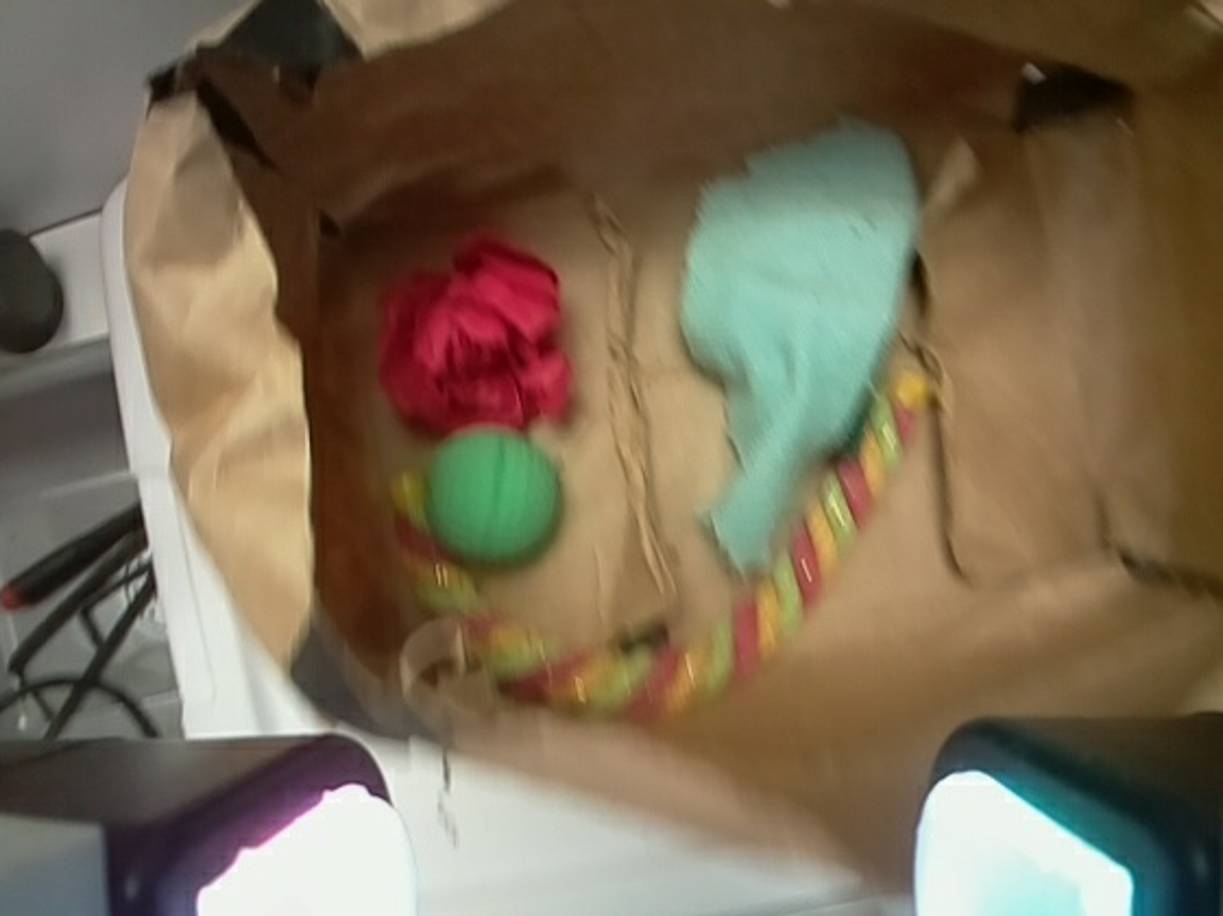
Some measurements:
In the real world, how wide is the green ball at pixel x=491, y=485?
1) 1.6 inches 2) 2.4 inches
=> 1) 1.6 inches
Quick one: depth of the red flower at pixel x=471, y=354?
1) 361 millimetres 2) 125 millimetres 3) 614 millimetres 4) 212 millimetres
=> 4) 212 millimetres
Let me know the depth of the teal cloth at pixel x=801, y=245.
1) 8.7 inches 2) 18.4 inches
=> 1) 8.7 inches
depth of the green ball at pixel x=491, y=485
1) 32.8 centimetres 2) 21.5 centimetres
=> 2) 21.5 centimetres
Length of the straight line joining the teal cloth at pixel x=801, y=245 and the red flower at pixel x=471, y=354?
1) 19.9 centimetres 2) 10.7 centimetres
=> 2) 10.7 centimetres
